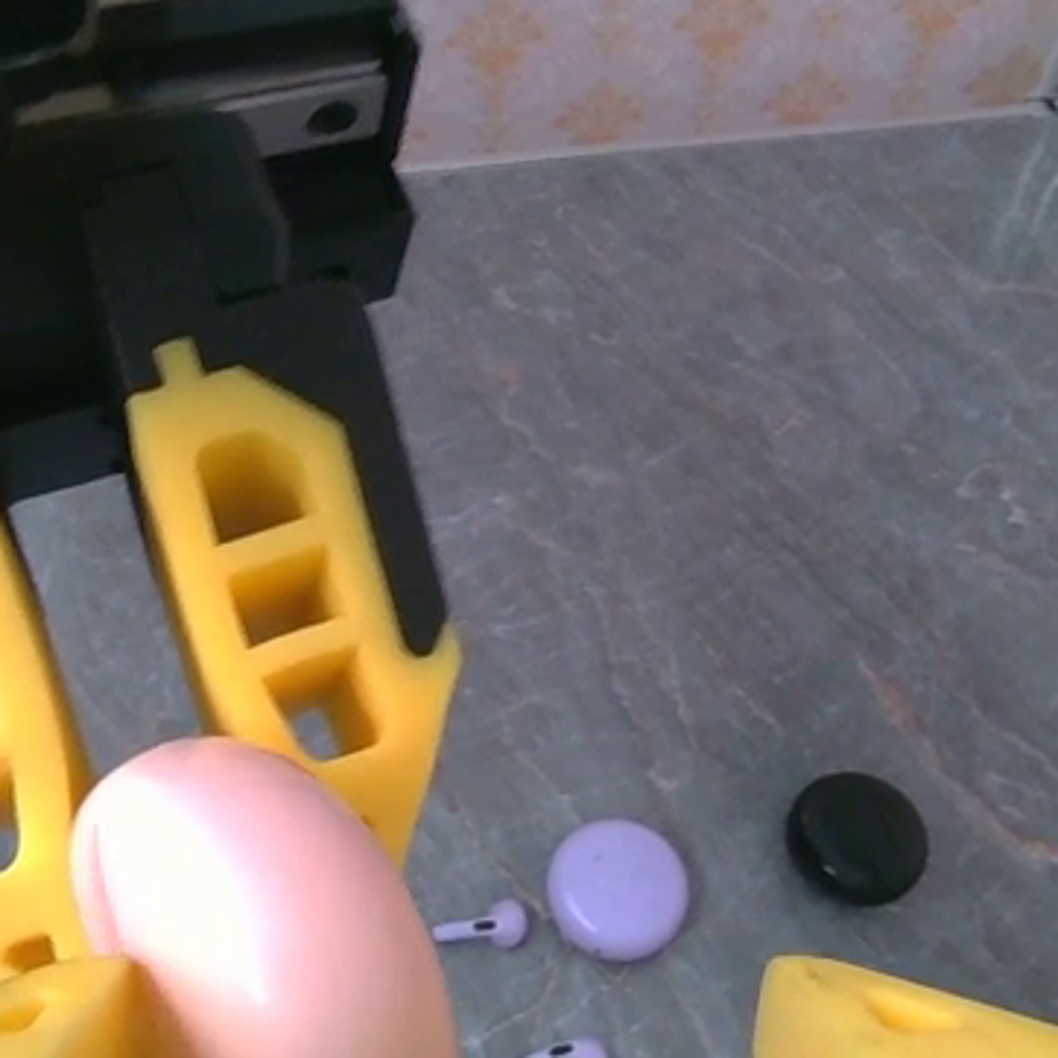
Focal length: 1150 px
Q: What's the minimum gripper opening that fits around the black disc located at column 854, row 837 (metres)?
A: 0.049 metres
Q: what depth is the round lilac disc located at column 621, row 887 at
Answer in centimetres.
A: 39.5 centimetres
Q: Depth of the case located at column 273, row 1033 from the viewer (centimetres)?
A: 8.1 centimetres
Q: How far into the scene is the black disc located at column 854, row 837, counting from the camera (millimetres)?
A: 403 millimetres
